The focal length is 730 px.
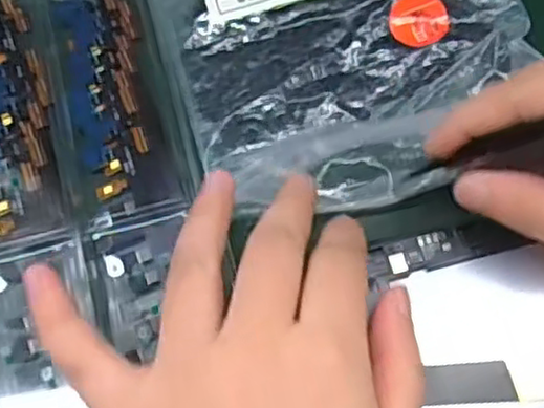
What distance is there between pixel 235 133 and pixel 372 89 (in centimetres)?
5.8

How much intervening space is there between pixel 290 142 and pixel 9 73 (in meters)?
0.119

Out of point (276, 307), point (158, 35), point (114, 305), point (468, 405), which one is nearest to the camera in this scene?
point (276, 307)

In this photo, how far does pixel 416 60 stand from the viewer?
0.954 ft

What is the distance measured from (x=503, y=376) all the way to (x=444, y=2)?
0.155m

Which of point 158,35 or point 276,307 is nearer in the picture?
point 276,307

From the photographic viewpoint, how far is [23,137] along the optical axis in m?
0.293

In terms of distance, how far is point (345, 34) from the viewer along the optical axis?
0.972 ft

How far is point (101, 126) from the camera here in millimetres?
292

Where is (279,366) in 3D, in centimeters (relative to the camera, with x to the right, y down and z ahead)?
(0.2, 4.3, 19.3)

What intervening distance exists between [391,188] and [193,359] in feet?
0.366

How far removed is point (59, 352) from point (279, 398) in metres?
0.061

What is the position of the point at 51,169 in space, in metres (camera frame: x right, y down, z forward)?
(-0.084, -0.014, 0.287)

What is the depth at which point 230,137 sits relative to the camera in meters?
0.286

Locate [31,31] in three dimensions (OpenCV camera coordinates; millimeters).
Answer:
(-100, -73, 313)

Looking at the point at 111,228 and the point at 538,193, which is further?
the point at 111,228

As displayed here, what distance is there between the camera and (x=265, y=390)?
7.48 inches

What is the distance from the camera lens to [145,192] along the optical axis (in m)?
0.280

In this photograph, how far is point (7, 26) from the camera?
31.4 centimetres

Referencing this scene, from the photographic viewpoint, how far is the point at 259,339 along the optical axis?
7.80 inches

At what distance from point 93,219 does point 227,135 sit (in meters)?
0.059

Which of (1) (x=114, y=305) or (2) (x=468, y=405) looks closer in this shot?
(2) (x=468, y=405)

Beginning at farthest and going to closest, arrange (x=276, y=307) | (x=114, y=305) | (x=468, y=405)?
(x=114, y=305) > (x=468, y=405) > (x=276, y=307)
